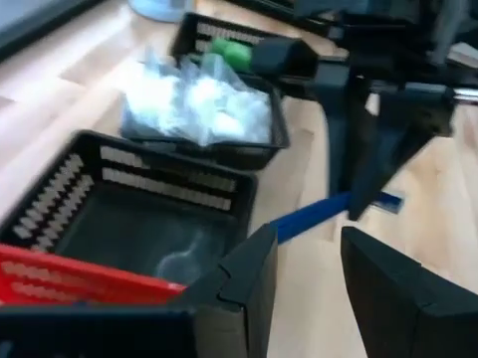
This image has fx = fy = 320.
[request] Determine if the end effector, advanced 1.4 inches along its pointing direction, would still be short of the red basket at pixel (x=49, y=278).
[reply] Yep
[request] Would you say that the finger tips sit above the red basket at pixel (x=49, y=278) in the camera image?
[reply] Yep
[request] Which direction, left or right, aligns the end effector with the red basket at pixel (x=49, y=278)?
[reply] Left
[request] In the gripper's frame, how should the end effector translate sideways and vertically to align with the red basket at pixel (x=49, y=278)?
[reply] Left: 6.2 inches, down: 2.8 inches
